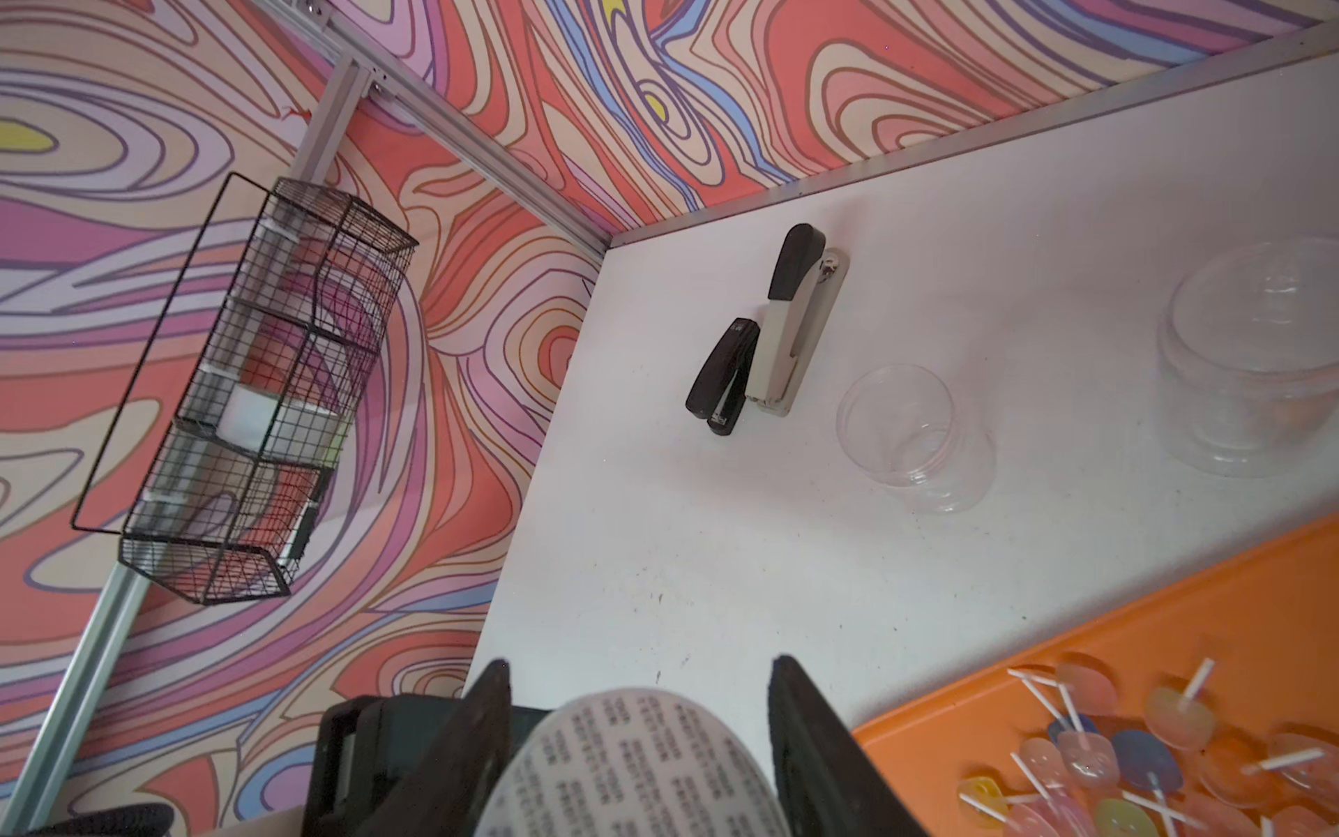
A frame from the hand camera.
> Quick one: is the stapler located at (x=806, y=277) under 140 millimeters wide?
yes
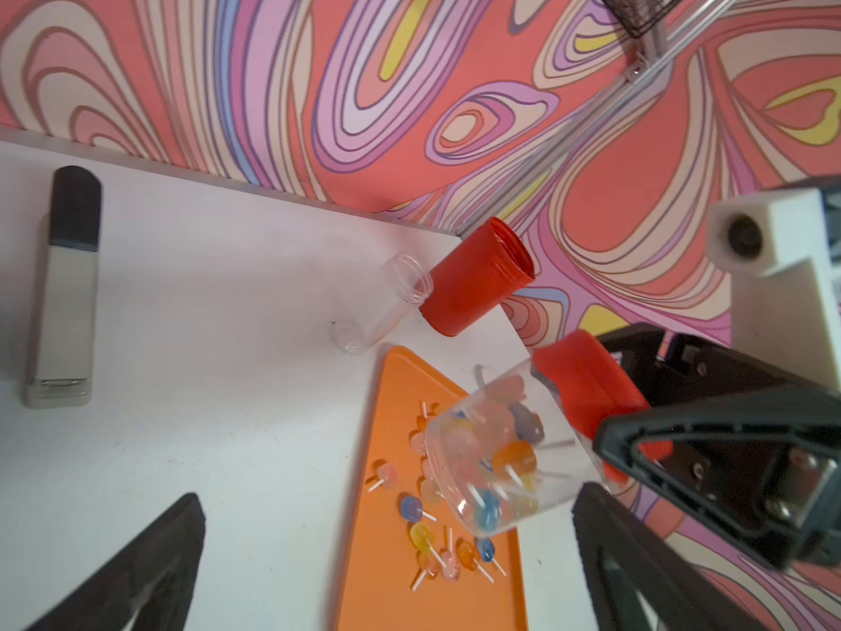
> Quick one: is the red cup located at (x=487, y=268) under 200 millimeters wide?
yes
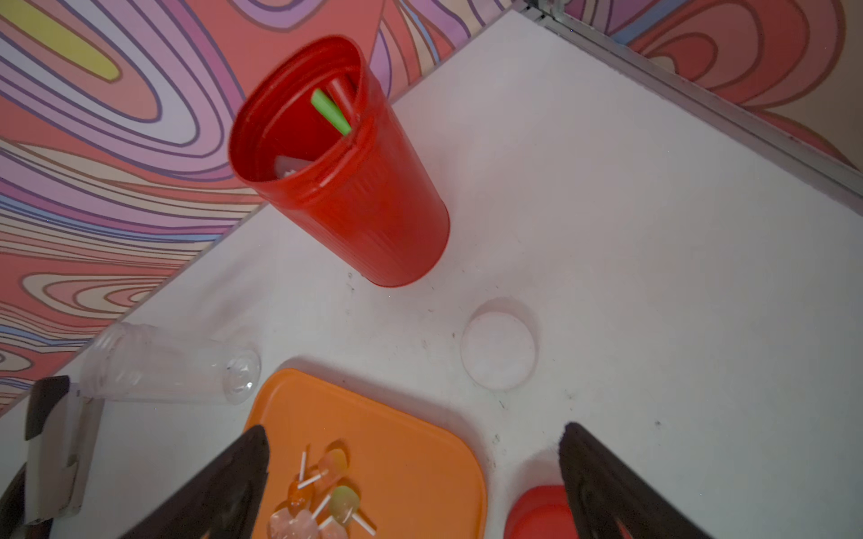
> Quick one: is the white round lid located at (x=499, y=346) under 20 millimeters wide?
no
